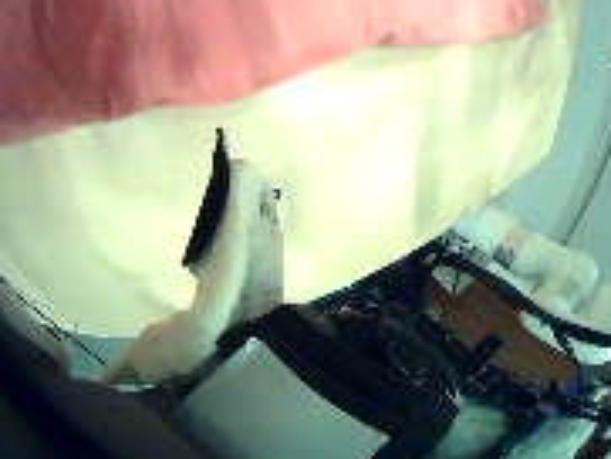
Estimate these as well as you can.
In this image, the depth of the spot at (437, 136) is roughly 277 millimeters.
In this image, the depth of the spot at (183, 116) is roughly 176 millimeters.
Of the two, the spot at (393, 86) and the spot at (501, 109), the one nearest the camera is the spot at (393, 86).
